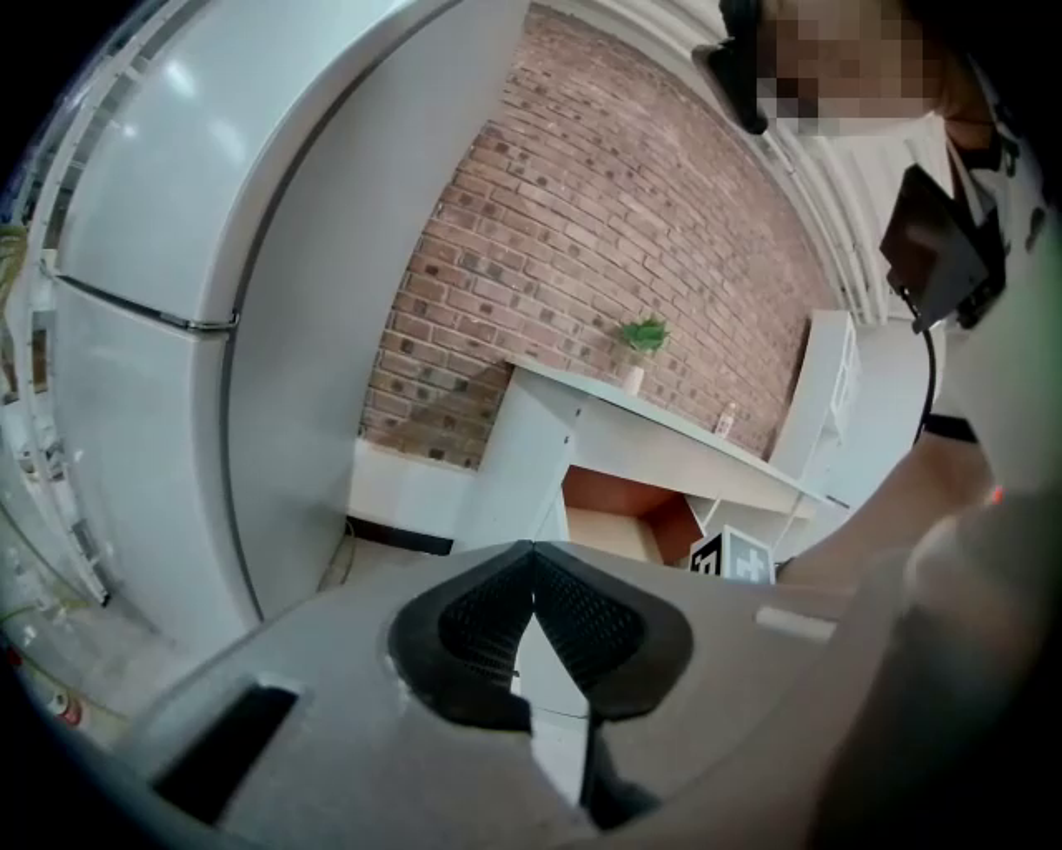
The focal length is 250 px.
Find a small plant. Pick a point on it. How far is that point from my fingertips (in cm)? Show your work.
Where the fingertips would meet: at (553, 536), depth ≈ 11.0 cm
Small plant: at (647, 334), depth ≈ 71.1 cm
Forward = object depth - fingertip depth = 71.1 - 11.0 = 60.1 cm
Right of the fingertips ≈ 33.5 cm
Down from the fingertips ≈ -32.2 cm
Straight-line distance = sqrt(forward^2 + right^2 + down^2) = sqrt(60.1^2 + 33.5^2 + (-32.2)^2) = 76.0 cm
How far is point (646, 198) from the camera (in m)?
0.724
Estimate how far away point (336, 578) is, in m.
0.566
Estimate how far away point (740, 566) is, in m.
0.163
